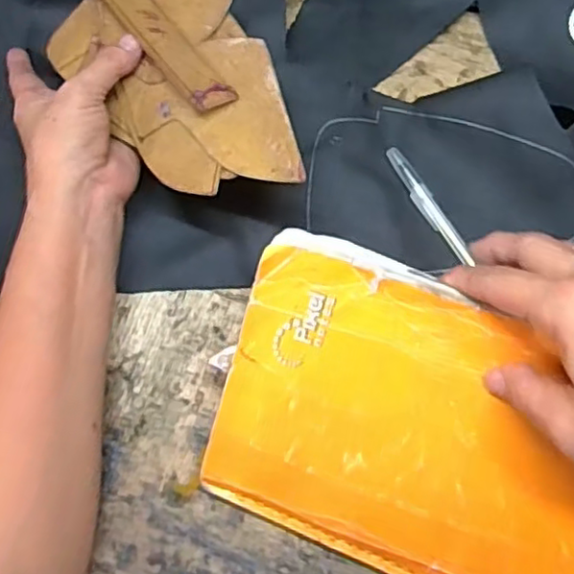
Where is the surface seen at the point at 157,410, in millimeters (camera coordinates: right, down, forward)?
(-72, 64, 386)

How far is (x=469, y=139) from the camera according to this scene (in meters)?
0.411

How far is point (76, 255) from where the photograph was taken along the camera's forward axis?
0.343 meters

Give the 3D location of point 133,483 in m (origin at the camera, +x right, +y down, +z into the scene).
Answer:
(-0.081, 0.099, 0.376)

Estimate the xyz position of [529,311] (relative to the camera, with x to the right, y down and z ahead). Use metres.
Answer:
(0.094, 0.007, 0.263)

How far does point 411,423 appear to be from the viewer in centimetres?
32.5

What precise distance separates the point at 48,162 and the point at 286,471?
19.8cm

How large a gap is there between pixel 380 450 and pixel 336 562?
7.5 cm

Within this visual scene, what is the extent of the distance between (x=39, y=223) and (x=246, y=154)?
0.368 ft

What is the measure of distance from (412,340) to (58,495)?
7.06 inches

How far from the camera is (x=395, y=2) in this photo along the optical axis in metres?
0.452

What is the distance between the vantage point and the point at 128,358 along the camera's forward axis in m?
0.393

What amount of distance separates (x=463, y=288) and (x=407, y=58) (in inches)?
8.71

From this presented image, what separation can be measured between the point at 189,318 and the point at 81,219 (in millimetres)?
91

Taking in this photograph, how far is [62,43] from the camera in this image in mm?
391

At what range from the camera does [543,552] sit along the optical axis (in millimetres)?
331

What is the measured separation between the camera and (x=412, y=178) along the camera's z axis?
1.357 feet

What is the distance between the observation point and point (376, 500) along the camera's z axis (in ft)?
1.108
